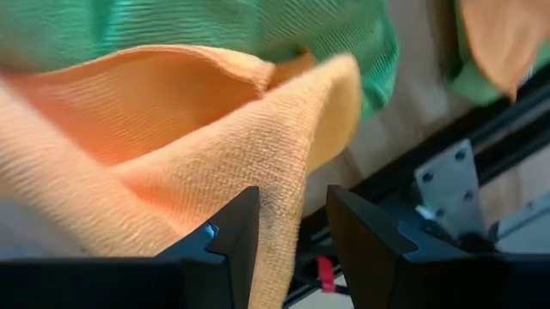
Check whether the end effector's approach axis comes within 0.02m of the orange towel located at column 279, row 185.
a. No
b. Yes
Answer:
b
